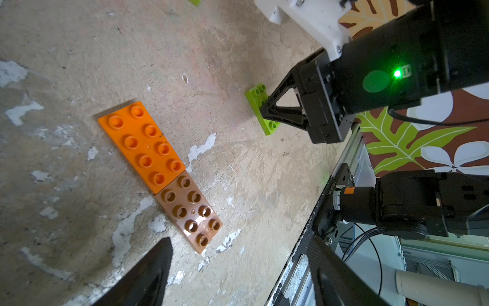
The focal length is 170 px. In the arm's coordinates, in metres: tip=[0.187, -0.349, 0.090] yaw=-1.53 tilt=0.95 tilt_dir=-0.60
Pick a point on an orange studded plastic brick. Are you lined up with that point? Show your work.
Orange studded plastic brick: pixel (130, 125)
Going straight down, the gripper lands at: (191, 230)
Offset right in the image: about -0.054 m
Offset up in the image: about 0.074 m
Image right, in the arm's axes = (cos(yaw), sin(yaw)) = (cos(-1.53), sin(-1.53)) = (0.041, -0.999)
Image up, in the arm's axes = (-sin(yaw), cos(yaw)) = (0.999, 0.041)
Move = offset right * image right + offset up * image up = -0.054 * (0.041, -0.999) + 0.074 * (0.999, 0.041) = (0.072, 0.057) m
Goal = tip + move = (0.187, -0.349) + (0.072, 0.057) = (0.259, -0.292) m
Distance to move = sqrt(0.072^2 + 0.057^2) = 0.092 m
Lined up (within 0.02 m)? 0.092 >= 0.02, so no
